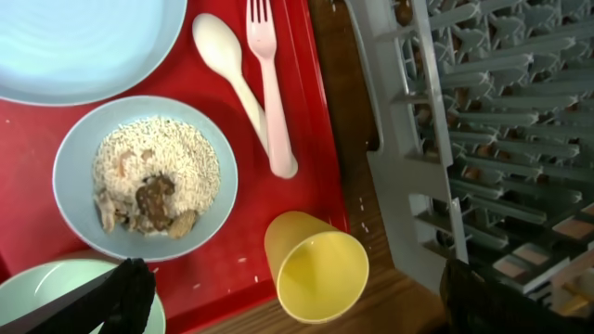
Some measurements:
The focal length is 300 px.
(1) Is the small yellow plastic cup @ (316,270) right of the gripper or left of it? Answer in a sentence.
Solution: With respect to the fingers, the small yellow plastic cup @ (316,270) is located on the right.
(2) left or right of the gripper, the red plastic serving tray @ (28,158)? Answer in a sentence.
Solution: Compared with the jaws, the red plastic serving tray @ (28,158) is off to the left.
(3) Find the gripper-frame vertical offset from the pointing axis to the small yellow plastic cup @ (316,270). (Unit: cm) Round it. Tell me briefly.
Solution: Move 13cm down.
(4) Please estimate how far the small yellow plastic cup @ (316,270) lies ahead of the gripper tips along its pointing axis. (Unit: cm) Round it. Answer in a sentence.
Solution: The approach-axis offset between the TCP and the small yellow plastic cup @ (316,270) is 13cm.
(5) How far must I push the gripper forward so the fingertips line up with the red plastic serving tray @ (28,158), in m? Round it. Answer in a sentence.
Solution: Along the tool axis, the red plastic serving tray @ (28,158) sits beyond the tool tip by 0.13m.
